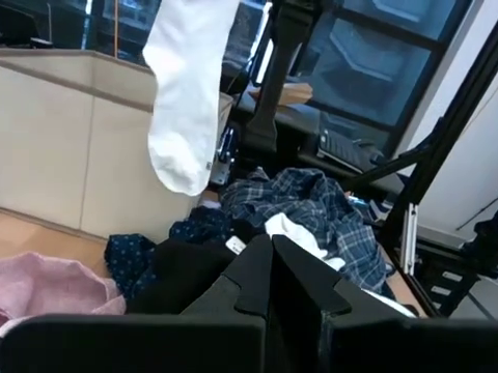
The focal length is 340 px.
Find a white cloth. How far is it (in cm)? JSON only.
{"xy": [280, 226], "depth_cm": 52.7}
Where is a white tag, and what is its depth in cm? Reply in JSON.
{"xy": [233, 242], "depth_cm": 39.9}
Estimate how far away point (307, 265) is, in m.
0.078
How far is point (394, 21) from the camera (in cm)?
304.7
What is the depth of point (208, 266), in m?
0.335
